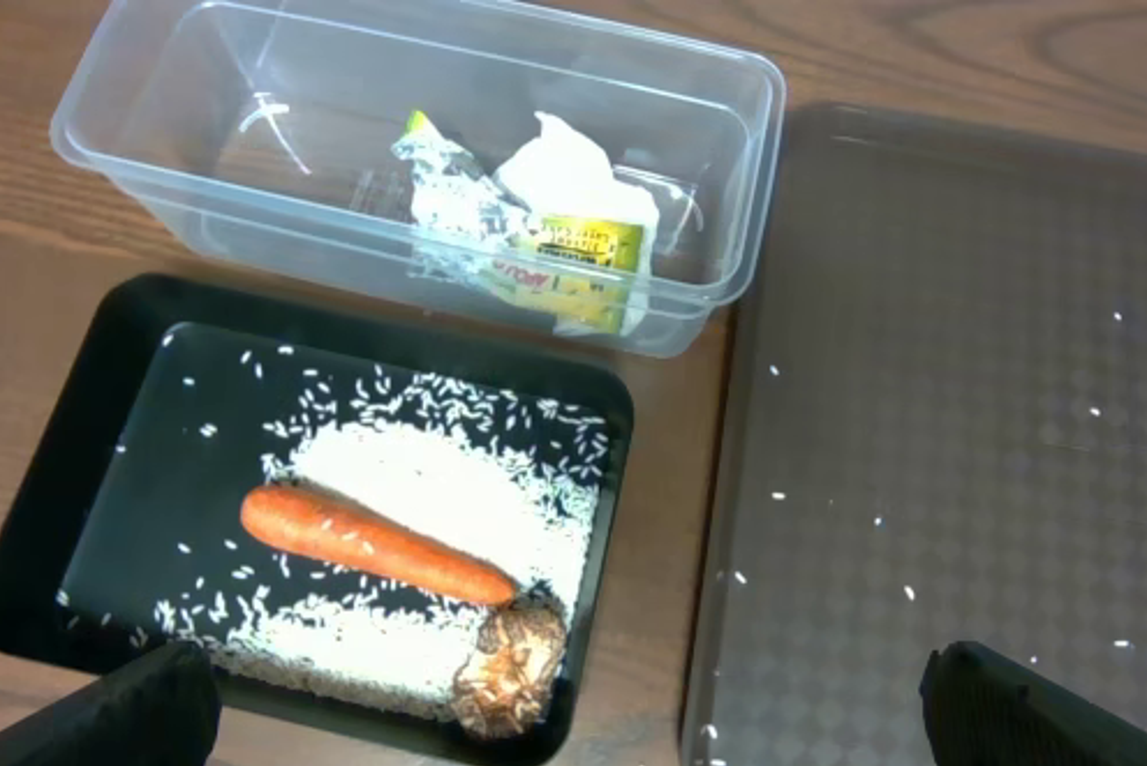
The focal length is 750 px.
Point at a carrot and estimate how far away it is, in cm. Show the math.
Pixel: (311, 524)
Edge pixels: (244, 506), (510, 580)
Apparent span = √((510 - 244)² + (580 - 506)²) = 276 px
True span ≈ 13.0 cm
Depth = focal length × true span / apparent span = 750 × 13.0 / 276 = 35.3 cm
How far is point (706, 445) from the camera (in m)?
0.395
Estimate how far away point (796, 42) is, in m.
0.475
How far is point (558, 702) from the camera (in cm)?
34.4
